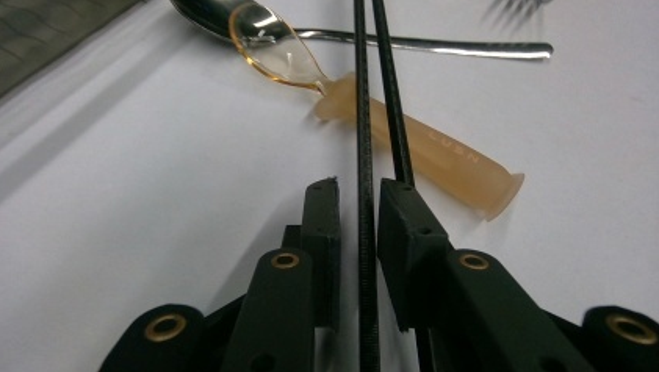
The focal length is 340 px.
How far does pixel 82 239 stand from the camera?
109 mm

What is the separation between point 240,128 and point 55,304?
0.268ft

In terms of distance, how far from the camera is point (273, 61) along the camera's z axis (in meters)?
0.145

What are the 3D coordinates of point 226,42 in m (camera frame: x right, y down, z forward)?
(-0.047, -0.065, 0.154)

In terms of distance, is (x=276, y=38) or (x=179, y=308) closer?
(x=179, y=308)

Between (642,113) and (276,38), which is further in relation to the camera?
(642,113)

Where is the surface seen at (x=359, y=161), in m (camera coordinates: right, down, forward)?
(0.010, -0.008, 0.114)

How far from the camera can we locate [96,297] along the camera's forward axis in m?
0.102

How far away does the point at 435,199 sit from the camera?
0.131m

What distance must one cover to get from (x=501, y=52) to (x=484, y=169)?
91 mm

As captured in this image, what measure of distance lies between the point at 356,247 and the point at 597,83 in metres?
0.165

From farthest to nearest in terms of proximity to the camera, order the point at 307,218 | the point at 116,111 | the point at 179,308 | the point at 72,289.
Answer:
the point at 116,111 → the point at 72,289 → the point at 307,218 → the point at 179,308

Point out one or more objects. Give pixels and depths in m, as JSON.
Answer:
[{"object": "translucent amber spoon", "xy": [423, 150], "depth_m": 0.124}, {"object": "metal spoon", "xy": [435, 46], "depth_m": 0.170}]

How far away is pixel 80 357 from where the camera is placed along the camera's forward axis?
0.095m

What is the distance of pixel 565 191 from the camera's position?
142 mm

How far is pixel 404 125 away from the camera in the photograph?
0.122m

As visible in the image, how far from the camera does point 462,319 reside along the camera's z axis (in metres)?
0.060

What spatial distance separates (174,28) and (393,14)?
10.9 cm
